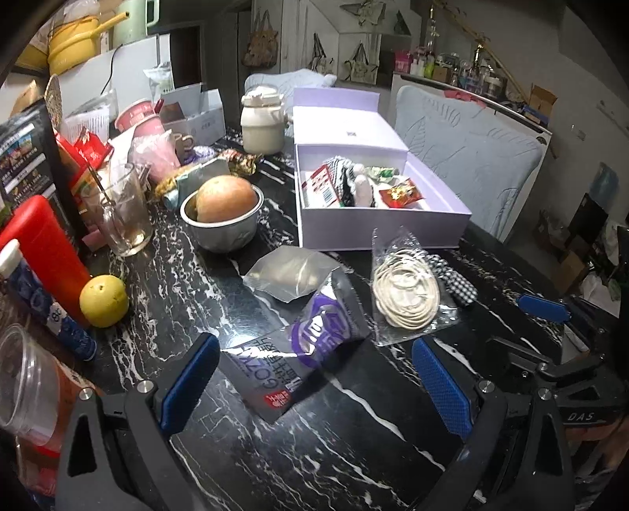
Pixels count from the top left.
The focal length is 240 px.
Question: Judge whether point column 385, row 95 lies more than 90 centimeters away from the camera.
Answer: yep

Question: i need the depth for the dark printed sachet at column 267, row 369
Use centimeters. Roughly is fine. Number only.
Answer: 15

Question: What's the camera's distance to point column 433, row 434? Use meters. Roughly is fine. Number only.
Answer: 0.14

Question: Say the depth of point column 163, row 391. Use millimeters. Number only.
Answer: 63

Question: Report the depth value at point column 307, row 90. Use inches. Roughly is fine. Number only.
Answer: 19

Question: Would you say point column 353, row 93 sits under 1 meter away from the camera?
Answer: yep

